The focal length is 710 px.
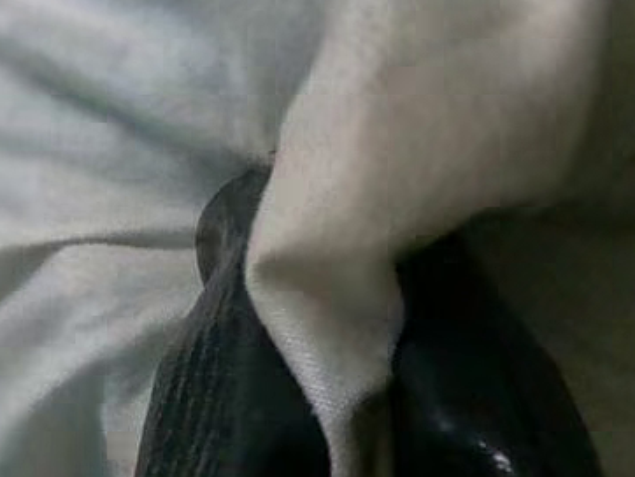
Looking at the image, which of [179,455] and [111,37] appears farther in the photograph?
[111,37]

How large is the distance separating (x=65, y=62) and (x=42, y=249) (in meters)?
0.027

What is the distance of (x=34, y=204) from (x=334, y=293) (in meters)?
0.063

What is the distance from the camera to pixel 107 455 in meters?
0.101

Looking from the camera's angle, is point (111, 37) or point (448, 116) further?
point (111, 37)

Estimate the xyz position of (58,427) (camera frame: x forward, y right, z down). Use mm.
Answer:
(100, -36, 26)

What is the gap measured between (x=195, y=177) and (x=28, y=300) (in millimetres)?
30

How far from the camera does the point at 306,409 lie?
0.193 ft

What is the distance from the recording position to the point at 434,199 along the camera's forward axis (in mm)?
61

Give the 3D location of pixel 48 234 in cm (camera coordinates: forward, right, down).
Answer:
(10.3, -4.0, -0.1)

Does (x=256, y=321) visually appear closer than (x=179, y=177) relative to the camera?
Yes

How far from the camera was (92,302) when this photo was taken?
0.097 meters

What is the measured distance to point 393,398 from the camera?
0.063 m

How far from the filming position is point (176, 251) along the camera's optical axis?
4.10 inches

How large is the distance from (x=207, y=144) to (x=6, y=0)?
43mm

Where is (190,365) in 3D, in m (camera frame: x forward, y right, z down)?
(0.061, -0.011, 0.011)

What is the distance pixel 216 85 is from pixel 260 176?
0.025 m

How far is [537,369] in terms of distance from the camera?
62mm

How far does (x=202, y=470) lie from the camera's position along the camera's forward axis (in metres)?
0.057

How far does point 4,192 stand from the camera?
107 mm

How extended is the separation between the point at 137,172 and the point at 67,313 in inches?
0.85
